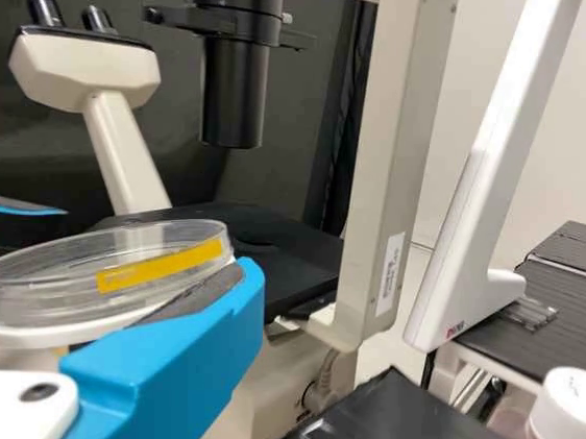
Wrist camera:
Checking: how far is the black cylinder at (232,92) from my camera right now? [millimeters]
approx. 320 mm

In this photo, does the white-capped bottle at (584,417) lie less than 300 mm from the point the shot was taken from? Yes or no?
yes

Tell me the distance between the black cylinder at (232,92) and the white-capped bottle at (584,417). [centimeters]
approx. 26.8 cm

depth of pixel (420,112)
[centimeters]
approx. 24.5 cm

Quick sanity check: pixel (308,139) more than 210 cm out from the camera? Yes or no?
no

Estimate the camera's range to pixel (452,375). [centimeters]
approx. 31.0 cm

